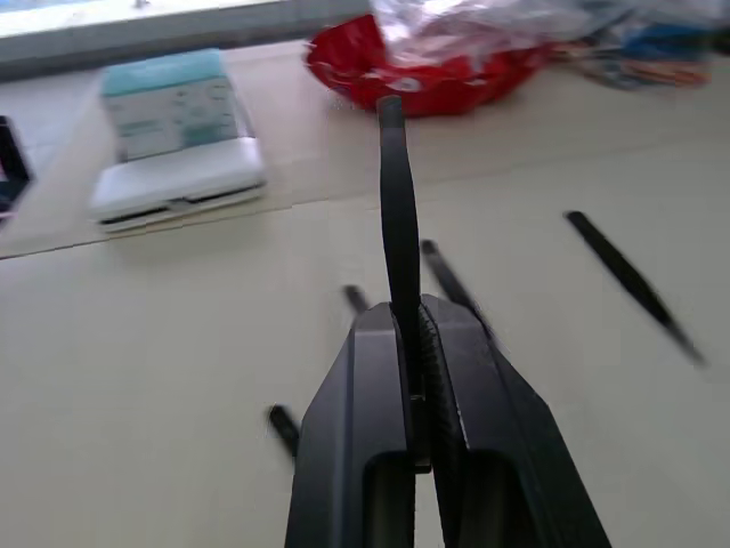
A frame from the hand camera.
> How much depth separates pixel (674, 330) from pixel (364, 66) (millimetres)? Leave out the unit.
212
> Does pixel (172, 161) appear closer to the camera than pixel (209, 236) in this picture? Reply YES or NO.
NO
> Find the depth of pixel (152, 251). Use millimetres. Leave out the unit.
291
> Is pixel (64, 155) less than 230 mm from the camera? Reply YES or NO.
NO
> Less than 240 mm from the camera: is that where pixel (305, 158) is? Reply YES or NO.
NO
